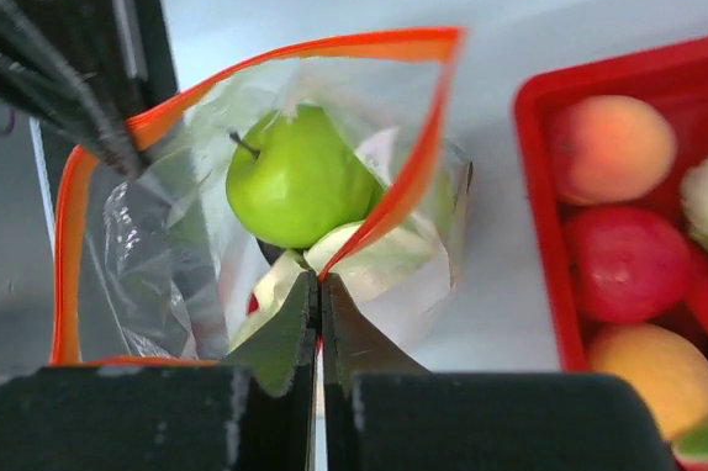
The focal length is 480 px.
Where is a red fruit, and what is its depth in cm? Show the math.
Position in the image: (622, 262)
Endpoints: (622, 206), (643, 319)
Size in pixels = √((643 − 622)² + (319 − 206)²) = 115 px
Actual size ≈ 7.3 cm
Depth = focal length × actual size ÷ size in pixels = 480 × 7.3 ÷ 115 = 30.5 cm
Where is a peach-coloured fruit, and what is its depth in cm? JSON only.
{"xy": [609, 148], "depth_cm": 29.8}
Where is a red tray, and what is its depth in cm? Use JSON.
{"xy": [538, 211], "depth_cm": 30.9}
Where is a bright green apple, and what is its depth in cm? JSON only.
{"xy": [296, 174], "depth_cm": 23.5}
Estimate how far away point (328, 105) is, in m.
0.241
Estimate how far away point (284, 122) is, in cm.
23.9
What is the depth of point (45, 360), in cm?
48.6
